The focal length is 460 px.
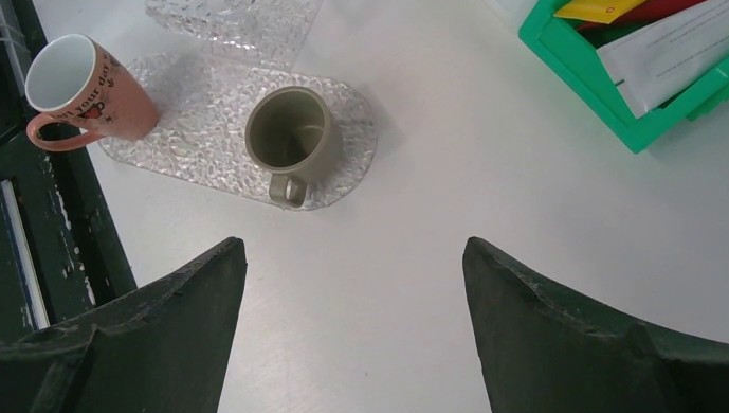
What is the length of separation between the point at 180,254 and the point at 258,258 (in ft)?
0.243

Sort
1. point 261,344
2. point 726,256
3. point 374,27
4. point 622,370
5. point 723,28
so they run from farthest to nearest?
point 374,27
point 261,344
point 726,256
point 723,28
point 622,370

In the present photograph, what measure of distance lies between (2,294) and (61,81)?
0.690 ft

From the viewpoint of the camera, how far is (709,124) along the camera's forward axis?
0.310 meters

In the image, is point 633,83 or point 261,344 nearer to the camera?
point 633,83

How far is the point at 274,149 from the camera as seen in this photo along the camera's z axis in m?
0.359

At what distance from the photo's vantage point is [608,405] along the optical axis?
66mm

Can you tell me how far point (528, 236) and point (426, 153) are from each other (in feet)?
0.319

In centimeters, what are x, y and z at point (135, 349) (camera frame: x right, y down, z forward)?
(-3.7, 2.3, 7.5)

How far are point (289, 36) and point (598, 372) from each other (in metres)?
0.406

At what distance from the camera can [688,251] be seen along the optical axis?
0.961 feet

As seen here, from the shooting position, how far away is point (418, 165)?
13.90 inches

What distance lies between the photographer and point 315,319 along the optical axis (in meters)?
0.341

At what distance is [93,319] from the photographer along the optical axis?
0.084 meters

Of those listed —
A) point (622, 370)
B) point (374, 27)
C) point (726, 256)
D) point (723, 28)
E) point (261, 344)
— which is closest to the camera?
point (622, 370)

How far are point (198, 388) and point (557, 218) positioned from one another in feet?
0.907

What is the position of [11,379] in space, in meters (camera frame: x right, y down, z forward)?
(-0.037, 0.018, 0.048)

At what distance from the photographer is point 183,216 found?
1.294ft

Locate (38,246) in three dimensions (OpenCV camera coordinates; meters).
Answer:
(-0.308, 0.037, 0.425)

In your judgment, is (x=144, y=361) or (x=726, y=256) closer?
(x=144, y=361)

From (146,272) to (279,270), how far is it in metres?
0.125

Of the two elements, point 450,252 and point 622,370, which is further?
point 450,252

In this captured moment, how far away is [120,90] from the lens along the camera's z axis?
36.7 centimetres
